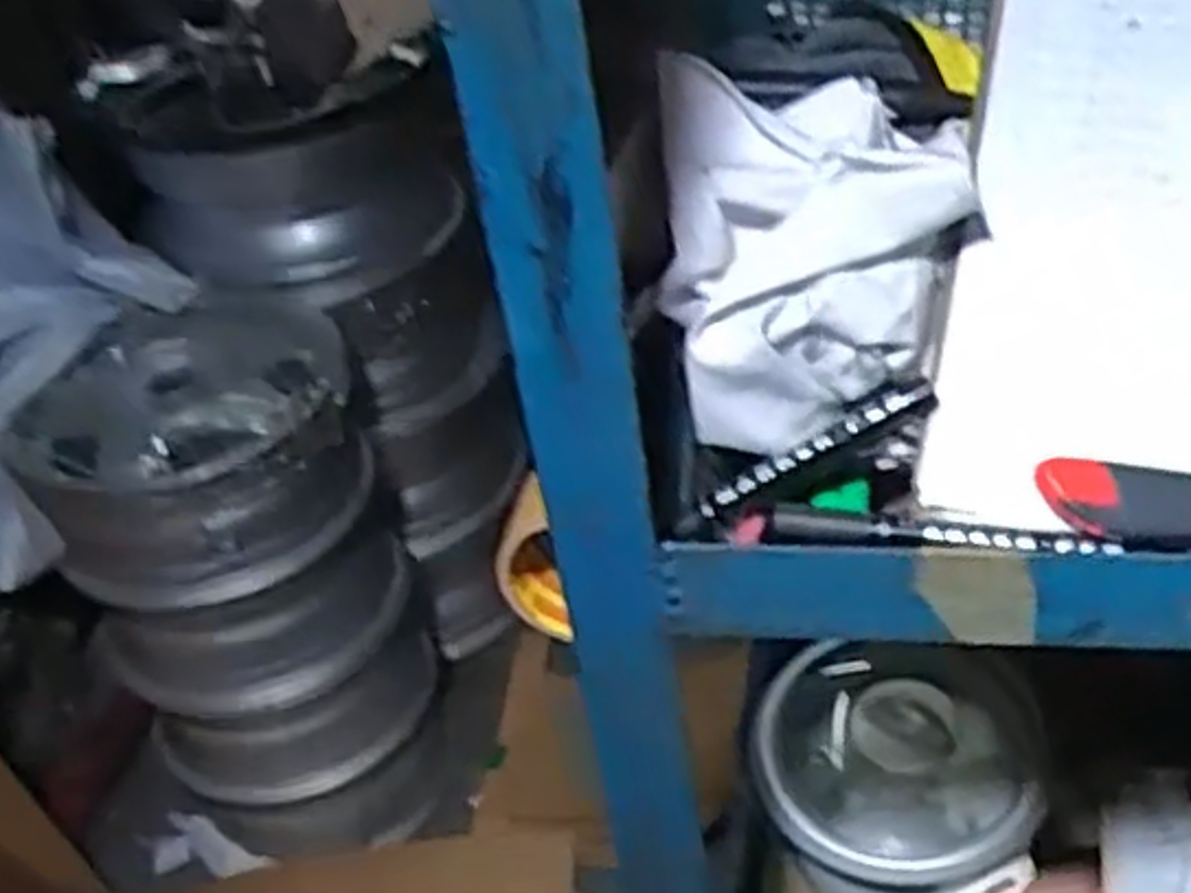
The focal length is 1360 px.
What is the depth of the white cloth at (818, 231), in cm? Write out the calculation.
Edge pixels: (715, 65), (717, 449)
True size ≈ 16.0 cm
Size in the image = √((717 − 715)² + (449 − 65)²) = 384 px
Distance = focal length × true size / size in the image = 1360 × 16.0 / 384 = 56.7 cm
